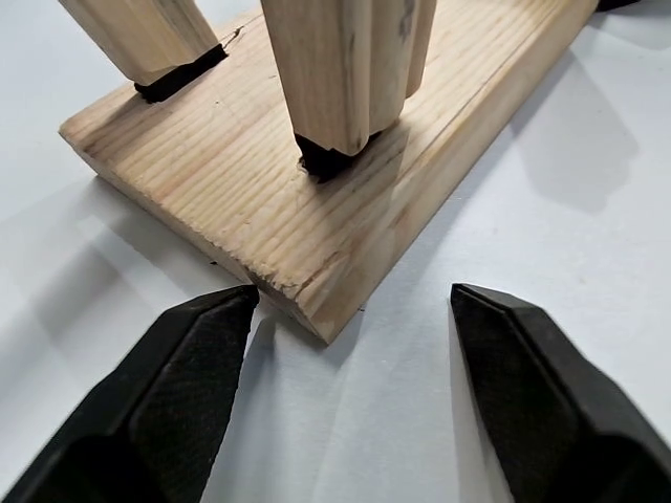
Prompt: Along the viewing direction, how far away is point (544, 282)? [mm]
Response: I'd say 104 mm.

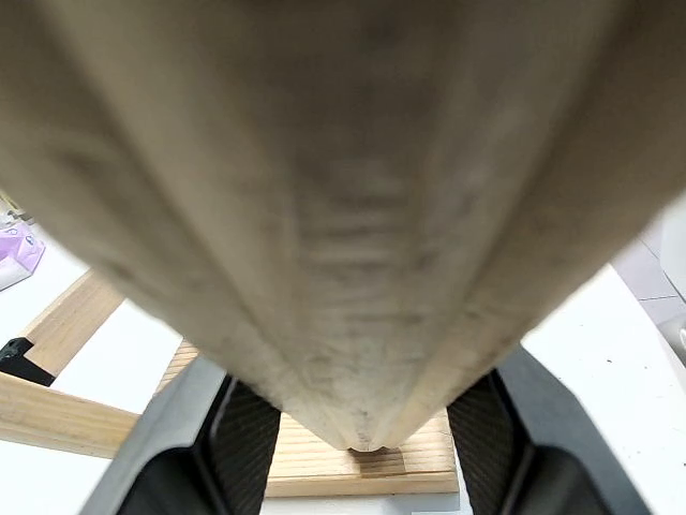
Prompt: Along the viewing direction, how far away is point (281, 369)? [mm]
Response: I'd say 61 mm.

